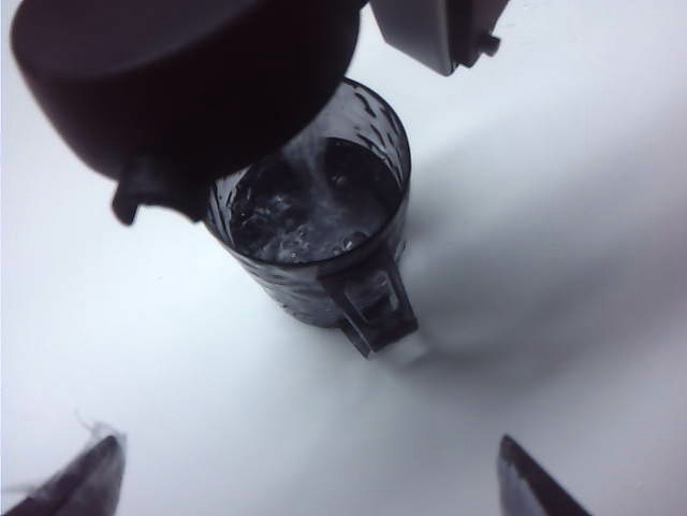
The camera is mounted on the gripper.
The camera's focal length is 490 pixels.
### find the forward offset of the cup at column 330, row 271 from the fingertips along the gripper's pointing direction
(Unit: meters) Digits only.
0.073

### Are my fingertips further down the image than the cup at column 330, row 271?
yes

